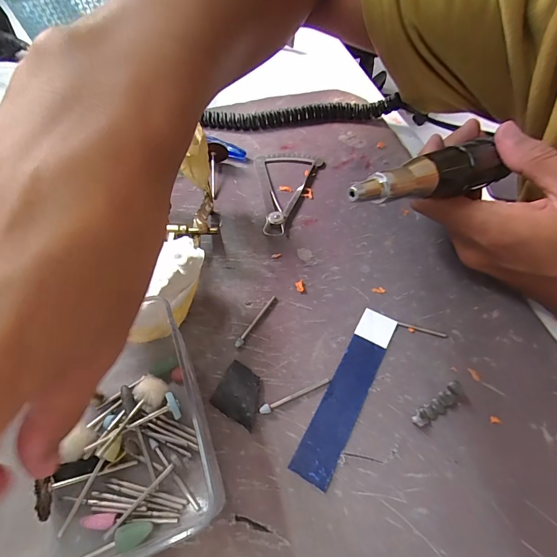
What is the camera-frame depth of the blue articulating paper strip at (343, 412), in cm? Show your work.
Edges: (387, 317), (305, 480)
Actual span across the line of sight ≈ 10.2 cm
Apparent span = sqrt((387 - 305)^2 + (480 - 317)^2) = 182 px
Focal length ≈ 340 px
Distance = focal length * actual span / apparent span = 340 * 10.2 / 182 = 19.1 cm
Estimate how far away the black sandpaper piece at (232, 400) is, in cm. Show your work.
Edges: (218, 383), (259, 410)
Actual span across the line of sight ≈ 2.8 cm
Apparent span = sqrt((259 - 218)^2 + (410 - 383)^2) = 49 px
Distance = focal length * actual span / apparent span = 340 * 2.8 / 49 = 19.4 cm
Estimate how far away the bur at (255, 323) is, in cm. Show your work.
Edges: (276, 297), (235, 347)
Actual span across the line of sight ≈ 4.1 cm
Apparent span = sqrt((276 - 235)^2 + (347 - 297)^2) = 65 px
Distance = focal length * actual span / apparent span = 340 * 4.1 / 65 = 21.4 cm
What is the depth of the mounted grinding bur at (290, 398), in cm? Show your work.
Edges: (259, 411), (329, 383)
Actual span across the line of sight ≈ 4.2 cm
Apparent span = sqrt((329 - 259)^2 + (411 - 383)^2) = 75 px
Distance = focal length * actual span / apparent span = 340 * 4.2 / 75 = 19.0 cm
